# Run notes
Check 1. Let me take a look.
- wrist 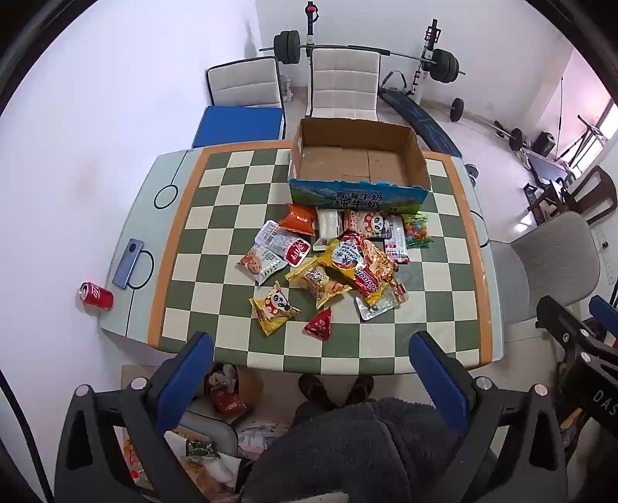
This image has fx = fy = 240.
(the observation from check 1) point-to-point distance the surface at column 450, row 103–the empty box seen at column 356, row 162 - 248.4 centimeters
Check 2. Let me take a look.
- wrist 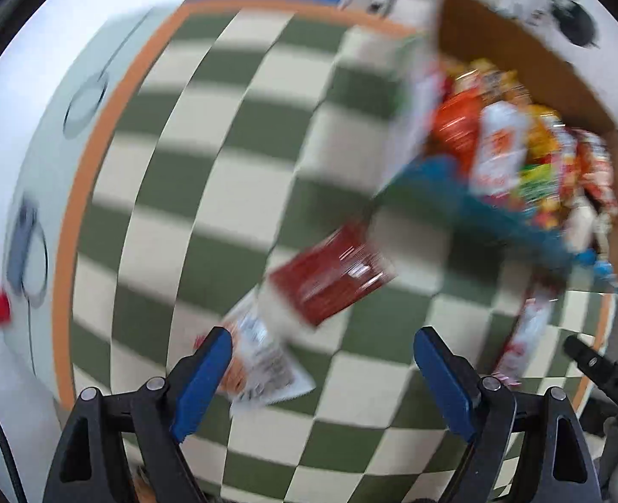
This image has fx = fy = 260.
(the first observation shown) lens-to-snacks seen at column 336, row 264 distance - 31.2 centimeters
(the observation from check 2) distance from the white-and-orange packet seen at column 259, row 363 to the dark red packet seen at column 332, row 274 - 10.6 centimeters
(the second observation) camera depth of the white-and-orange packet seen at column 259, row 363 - 22.3 centimeters
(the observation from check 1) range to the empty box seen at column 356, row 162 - 41.5 centimeters
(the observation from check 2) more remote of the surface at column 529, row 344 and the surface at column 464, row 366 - the surface at column 529, row 344
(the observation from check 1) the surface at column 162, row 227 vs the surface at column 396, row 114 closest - the surface at column 162, row 227
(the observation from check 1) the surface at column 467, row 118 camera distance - 187.4 centimeters
